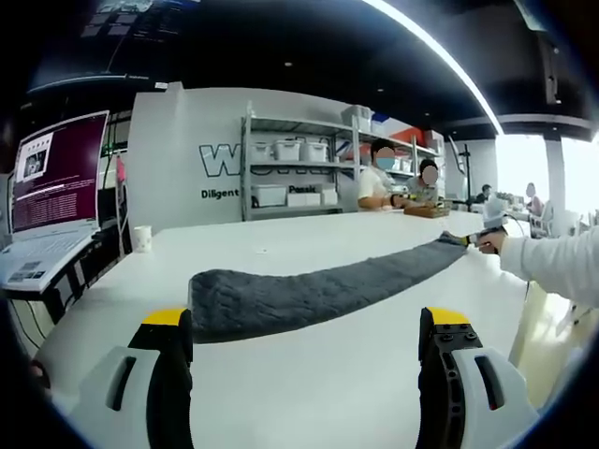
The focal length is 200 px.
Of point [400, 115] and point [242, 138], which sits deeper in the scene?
I think point [400, 115].

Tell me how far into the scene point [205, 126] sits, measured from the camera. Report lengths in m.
Maybe 2.29 m.

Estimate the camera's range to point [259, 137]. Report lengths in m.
The camera is 2.63 m from point [259, 137].

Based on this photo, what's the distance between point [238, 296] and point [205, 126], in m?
Around 2.82 m, point to point.

